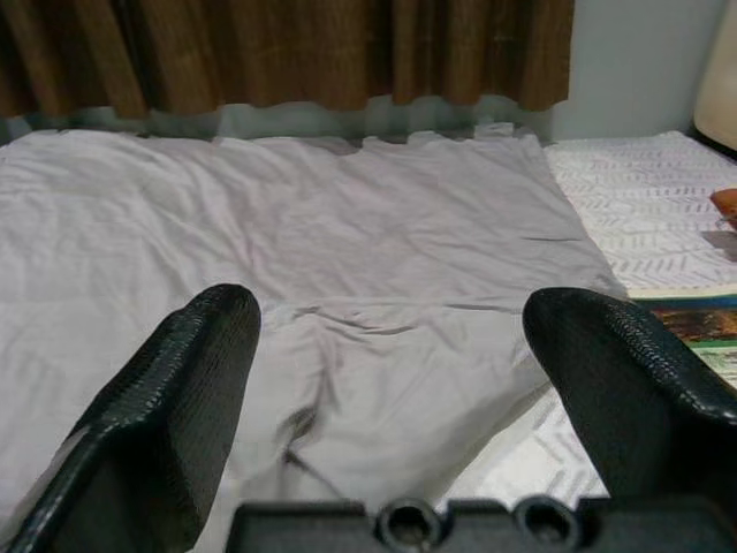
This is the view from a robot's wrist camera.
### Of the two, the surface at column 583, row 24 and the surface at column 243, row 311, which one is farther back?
surface at column 583, row 24

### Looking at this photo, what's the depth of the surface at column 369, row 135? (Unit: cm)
113.9

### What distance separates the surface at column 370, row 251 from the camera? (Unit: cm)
70.4

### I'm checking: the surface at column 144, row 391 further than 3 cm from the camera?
yes

